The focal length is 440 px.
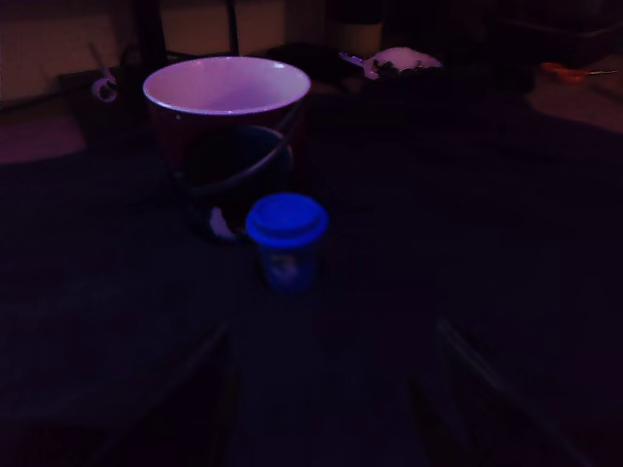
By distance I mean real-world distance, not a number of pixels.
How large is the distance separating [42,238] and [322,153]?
18.4cm

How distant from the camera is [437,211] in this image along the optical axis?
26.4 centimetres

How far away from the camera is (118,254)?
0.229 metres

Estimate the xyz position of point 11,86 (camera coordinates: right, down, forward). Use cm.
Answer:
(-28.1, -14.0, 40.7)

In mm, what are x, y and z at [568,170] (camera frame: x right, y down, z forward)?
(174, -46, 303)

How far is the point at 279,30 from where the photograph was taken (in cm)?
52.8

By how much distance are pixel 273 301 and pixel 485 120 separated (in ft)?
0.853

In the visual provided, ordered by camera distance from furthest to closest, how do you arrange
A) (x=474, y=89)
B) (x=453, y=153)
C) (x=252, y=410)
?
(x=474, y=89) > (x=453, y=153) > (x=252, y=410)

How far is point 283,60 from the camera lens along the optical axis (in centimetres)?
50.4

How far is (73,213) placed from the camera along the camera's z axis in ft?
0.835

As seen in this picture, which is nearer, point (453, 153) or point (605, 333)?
point (605, 333)

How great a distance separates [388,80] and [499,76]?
0.110m

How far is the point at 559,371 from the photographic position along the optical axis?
175 mm

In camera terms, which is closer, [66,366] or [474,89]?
[66,366]

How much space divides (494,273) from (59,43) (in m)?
0.430

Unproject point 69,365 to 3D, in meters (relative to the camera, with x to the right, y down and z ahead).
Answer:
(-0.097, 0.051, 0.175)

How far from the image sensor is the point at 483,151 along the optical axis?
32.3 cm

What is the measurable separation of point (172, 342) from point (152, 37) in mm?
350

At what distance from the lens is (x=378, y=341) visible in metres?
0.186

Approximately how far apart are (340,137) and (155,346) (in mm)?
217

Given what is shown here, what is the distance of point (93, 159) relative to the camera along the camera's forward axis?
0.299 meters

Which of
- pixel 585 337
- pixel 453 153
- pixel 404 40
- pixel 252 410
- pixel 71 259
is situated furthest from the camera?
pixel 404 40
